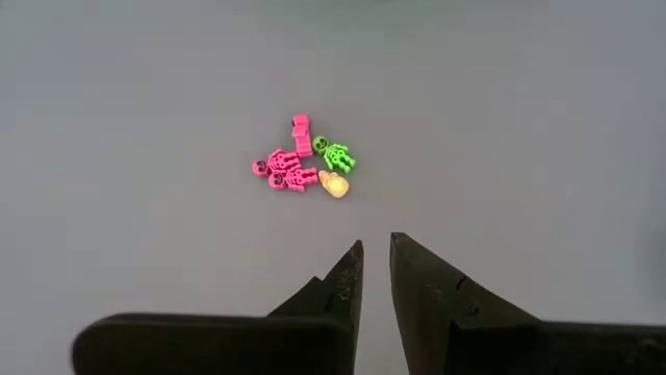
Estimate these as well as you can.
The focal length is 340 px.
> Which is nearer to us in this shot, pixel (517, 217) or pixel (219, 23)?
Pixel (517, 217) is nearer.
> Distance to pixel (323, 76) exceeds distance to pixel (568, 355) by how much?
9.4 inches farther.
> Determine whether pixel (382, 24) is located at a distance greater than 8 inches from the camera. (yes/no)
Yes.
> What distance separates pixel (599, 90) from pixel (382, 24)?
Approximately 7.0 inches.
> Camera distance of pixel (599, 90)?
Depth: 10.2 inches.
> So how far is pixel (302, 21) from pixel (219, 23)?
approx 2.9 inches
